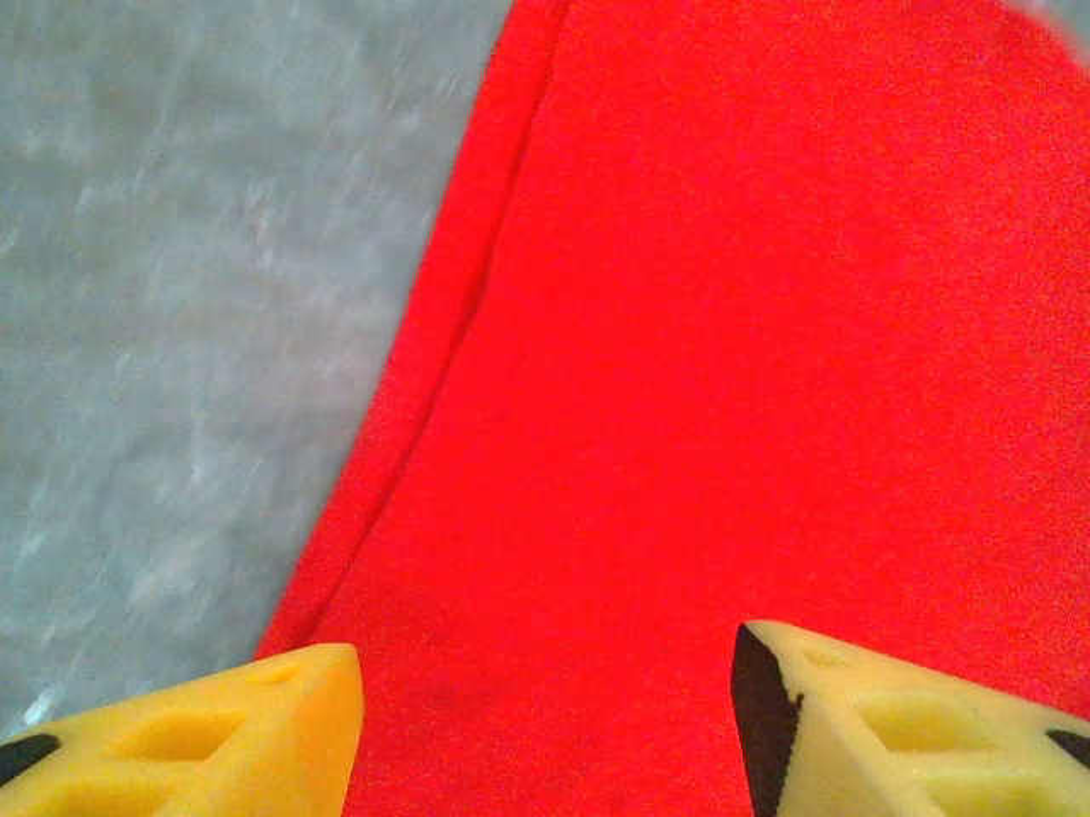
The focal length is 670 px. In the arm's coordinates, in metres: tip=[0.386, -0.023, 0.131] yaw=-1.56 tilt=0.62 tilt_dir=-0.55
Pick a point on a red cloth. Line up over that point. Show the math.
Red cloth: at (750, 341)
Going straight down, the gripper lands at: (415, 553)
Gap right in the picture ≈ 0.119 m
Gap up in the picture ≈ 0.068 m
Picture right, in the arm's axes = (cos(yaw), sin(yaw)) = (cos(-1.56), sin(-1.56)) = (0.011, -1.000)
Picture up, in the arm's axes = (-sin(yaw), cos(yaw)) = (1.000, 0.011)
Move = gap right × picture right + gap up × picture up = 0.119 × (0.011, -1.000) + 0.068 × (1.000, 0.011) = (0.069, -0.118) m
Target = tip + move = (0.386, -0.023) + (0.069, -0.118) = (0.455, -0.141) m
Distance to move = √(0.069² + (-0.118)²) = 0.137 m
Lined up already (within 0.02 m)? 0.137 ≥ 0.02, so no
